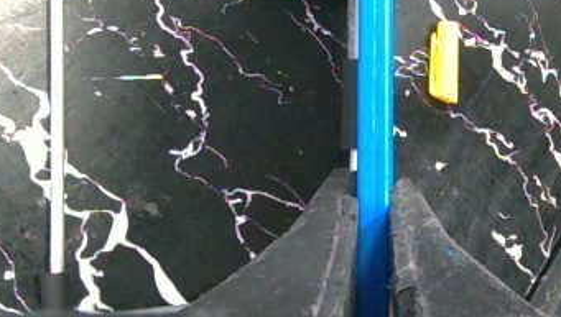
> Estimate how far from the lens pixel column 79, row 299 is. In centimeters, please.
29 cm
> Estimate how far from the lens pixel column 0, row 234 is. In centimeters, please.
28 cm
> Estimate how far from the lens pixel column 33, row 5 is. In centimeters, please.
28 cm
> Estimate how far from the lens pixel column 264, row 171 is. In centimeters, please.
33 cm
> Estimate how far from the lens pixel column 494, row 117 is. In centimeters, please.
38 cm
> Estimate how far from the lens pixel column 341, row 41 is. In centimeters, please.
34 cm
